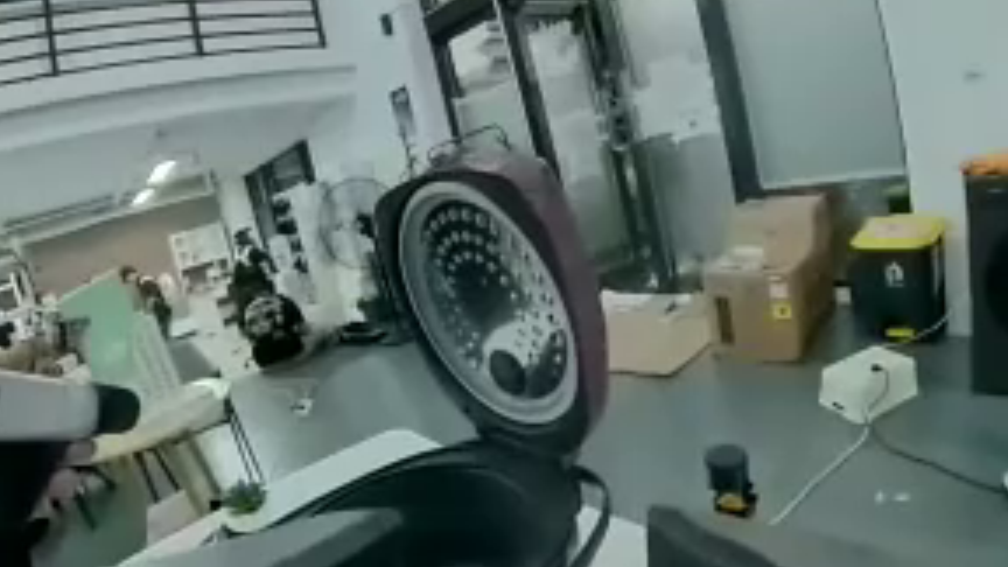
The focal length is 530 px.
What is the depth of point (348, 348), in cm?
424.9
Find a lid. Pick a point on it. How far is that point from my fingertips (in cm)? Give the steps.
Where the fingertips would meet: at (497, 498), depth ≈ 10.7 cm
Lid: at (481, 250), depth ≈ 43.6 cm
Ahead = object depth - fingertip depth = 43.6 - 10.7 = 32.9 cm
Right of the fingertips ≈ -3.4 cm
Down from the fingertips ≈ -5.3 cm
Total distance = √(ahead² + right² + down²) = √(32.9² + (-3.4)² + (-5.3)²) = 33.5 cm
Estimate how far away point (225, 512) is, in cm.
72.1
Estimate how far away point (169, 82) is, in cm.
353.4
